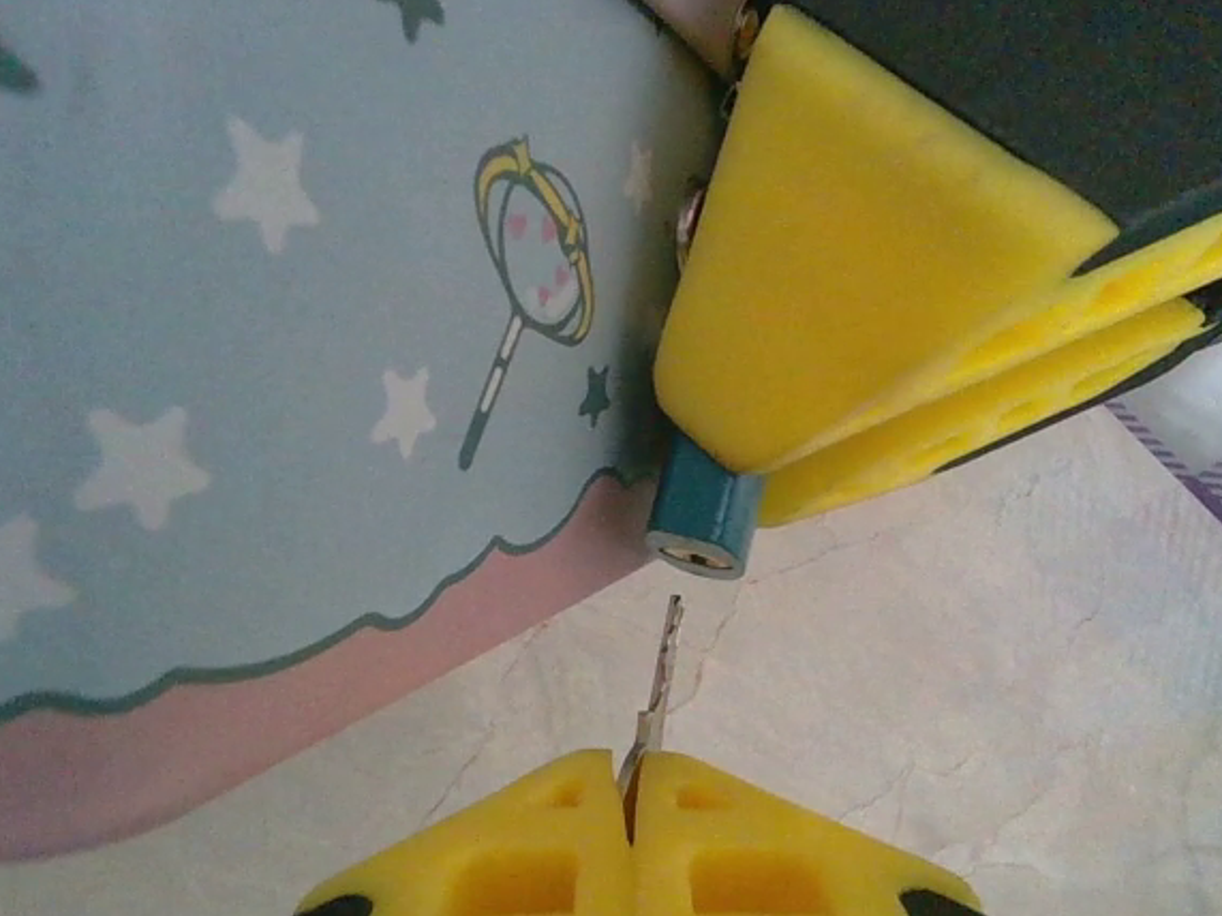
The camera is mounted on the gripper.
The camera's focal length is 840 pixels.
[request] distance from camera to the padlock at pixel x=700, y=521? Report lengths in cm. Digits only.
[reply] 8.6
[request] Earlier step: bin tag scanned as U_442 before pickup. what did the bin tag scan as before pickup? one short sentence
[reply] The bin tag scanned as U_442.
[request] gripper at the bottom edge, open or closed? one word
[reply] Closed
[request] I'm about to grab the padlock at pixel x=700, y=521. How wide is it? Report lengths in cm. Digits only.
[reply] 1.1
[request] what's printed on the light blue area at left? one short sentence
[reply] It has white and dark green stars and a wand-like drawing with pink hearts inside a loop.
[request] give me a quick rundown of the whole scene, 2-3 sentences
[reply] Yellow gripper fingers at the bottom hold a metal key pointing up toward the keyhole of a blue-teal lock. A second pair of yellow fingers at upper right is around the lock. Behind them are a pale, marble-look surface and a light blue and pink printed item on the left.
